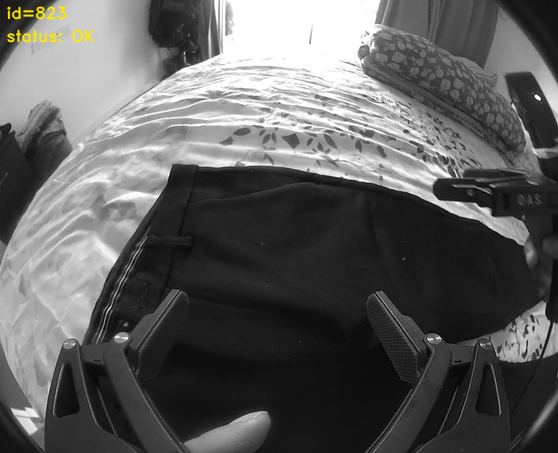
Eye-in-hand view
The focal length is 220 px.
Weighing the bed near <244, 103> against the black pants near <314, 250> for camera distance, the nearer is the black pants.
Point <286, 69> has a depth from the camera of 55 centimeters.
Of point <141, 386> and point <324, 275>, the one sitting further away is point <324, 275>.
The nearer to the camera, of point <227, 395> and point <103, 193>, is point <227, 395>.
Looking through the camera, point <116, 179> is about 23 centimeters away.
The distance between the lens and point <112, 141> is 28 centimeters.
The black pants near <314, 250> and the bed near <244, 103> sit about 33 centimeters from each other.
